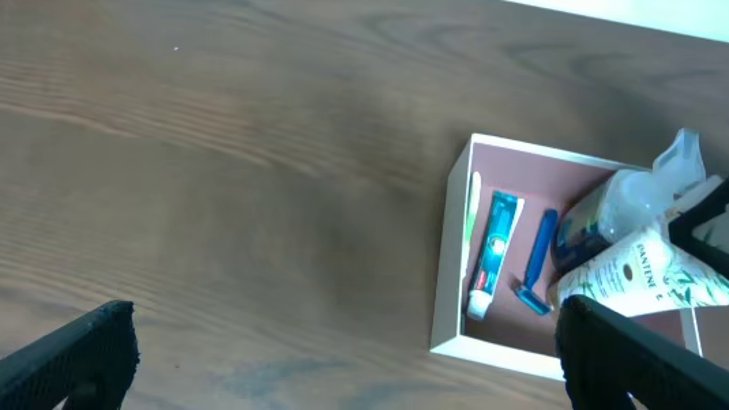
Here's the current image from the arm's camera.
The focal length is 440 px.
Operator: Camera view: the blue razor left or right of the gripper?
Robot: right
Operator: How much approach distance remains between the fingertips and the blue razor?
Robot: about 10.3 inches
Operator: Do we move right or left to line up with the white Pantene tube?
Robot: right
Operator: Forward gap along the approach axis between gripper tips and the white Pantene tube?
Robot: about 7.0 inches
